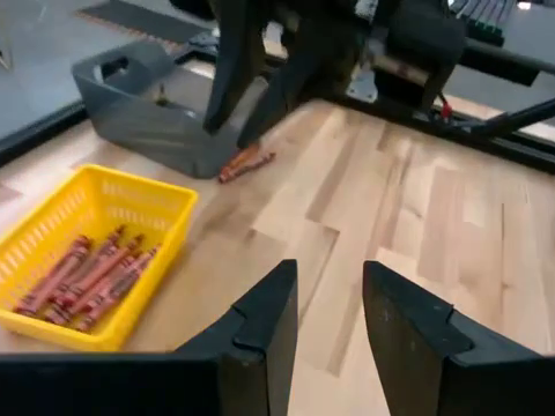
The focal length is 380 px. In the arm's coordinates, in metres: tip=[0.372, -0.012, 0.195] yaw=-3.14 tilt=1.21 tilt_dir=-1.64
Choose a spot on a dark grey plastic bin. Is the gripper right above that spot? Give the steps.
Dark grey plastic bin: at (150, 105)
Where the gripper would land: below the image
Error right in the image ~ -0.146 m
Error up in the image ~ 0.295 m
Image right, in the arm's axes = (cos(yaw), sin(yaw)) = (cos(-3.14), sin(-3.14)) = (-1.000, -0.002)
Image up, in the arm's axes = (-sin(yaw), cos(yaw)) = (0.002, -1.000)
Move = error right * image right + error up * image up = -0.146 * (-1.000, -0.002) + 0.295 * (0.002, -1.000) = (0.147, -0.295) m
Target = tip + move = (0.372, -0.012) + (0.147, -0.295) = (0.519, -0.307) m
Length of the move = sqrt(0.147**2 + (-0.295)**2) = 0.330 m
Lined up (within 0.02 m)? 0.330 >= 0.02, so no
